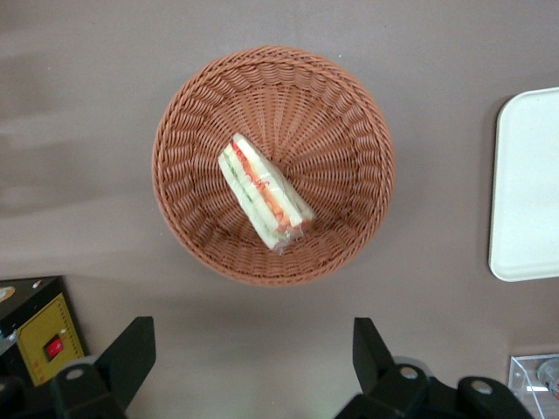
In terms of distance to the camera, between the round reddish-brown wicker basket @ [350, 132] and pixel [420, 393] the larger belongs to the round reddish-brown wicker basket @ [350, 132].
Between pixel [225, 51] and pixel [74, 394], the one closer to the camera is pixel [74, 394].
In terms of distance to the camera, between pixel [182, 208] and pixel [376, 347] the larger belongs to pixel [182, 208].
Pixel [106, 236] is at a depth of 50 cm.
